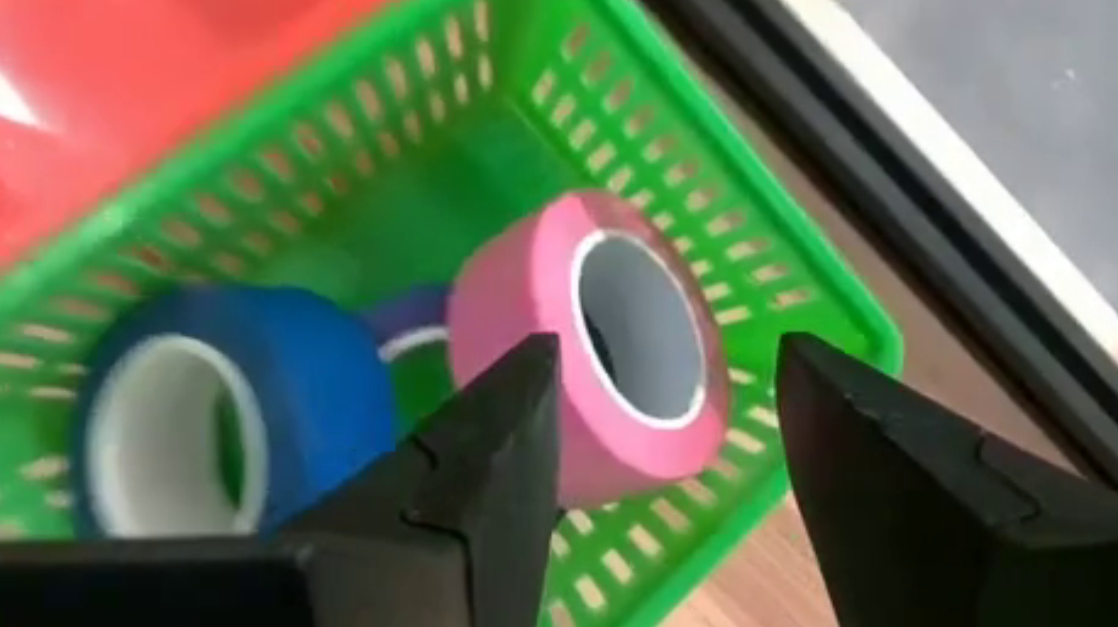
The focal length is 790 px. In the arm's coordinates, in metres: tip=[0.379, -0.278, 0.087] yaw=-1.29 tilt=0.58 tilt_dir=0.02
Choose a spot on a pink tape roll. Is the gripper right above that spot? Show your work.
Pink tape roll: at (604, 296)
Going straight down, the gripper lands at: (623, 368)
Gap right in the image ≈ -0.003 m
Gap up in the image ≈ 0.013 m
Image right, in the arm's axes = (cos(yaw), sin(yaw)) = (cos(-1.29), sin(-1.29)) = (0.277, -0.961)
Image up, in the arm's axes = (-sin(yaw), cos(yaw)) = (0.961, 0.277)
Move = gap right · image right + gap up · image up = -0.003 · (0.277, -0.961) + 0.013 · (0.961, 0.277) = (0.012, 0.006) m
New position = tip + move = (0.379, -0.278) + (0.012, 0.006) = (0.391, -0.272) m
Length of the move = √(0.012² + 0.006²) = 0.013 m
Lined up (within 0.02 m)? 0.013 < 0.02, so yes
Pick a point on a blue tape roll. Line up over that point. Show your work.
Blue tape roll: at (267, 347)
Going straight down, the gripper lands at: (623, 368)
Gap right in the image ≈ -0.064 m
Gap up in the image ≈ 0.002 m
Image right, in the arm's axes = (cos(yaw), sin(yaw)) = (cos(-1.29), sin(-1.29)) = (0.277, -0.961)
Image up, in the arm's axes = (-sin(yaw), cos(yaw)) = (0.961, 0.277)
Move = gap right · image right + gap up · image up = -0.064 · (0.277, -0.961) + 0.002 · (0.961, 0.277) = (-0.016, 0.062) m
New position = tip + move = (0.379, -0.278) + (-0.016, 0.062) = (0.363, -0.216) m
Length of the move = √((-0.016)² + 0.062²) = 0.064 m
Lined up before the move (within 0.02 m)? 0.064 ≥ 0.02, so no
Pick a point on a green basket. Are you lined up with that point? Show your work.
Green basket: at (506, 93)
Going straight down, the gripper lands at: (623, 368)
Gap right in the image ≈ -0.023 m
Gap up in the image ≈ 0.066 m
Image right, in the arm's axes = (cos(yaw), sin(yaw)) = (cos(-1.29), sin(-1.29)) = (0.277, -0.961)
Image up, in the arm's axes = (-sin(yaw), cos(yaw)) = (0.961, 0.277)
Move = gap right · image right + gap up · image up = -0.023 · (0.277, -0.961) + 0.066 · (0.961, 0.277) = (0.057, 0.040) m
New position = tip + move = (0.379, -0.278) + (0.057, 0.040) = (0.436, -0.238) m
Length of the move = √(0.057² + 0.040²) = 0.070 m
Lined up (within 0.02 m)? 0.070 ≥ 0.02, so no
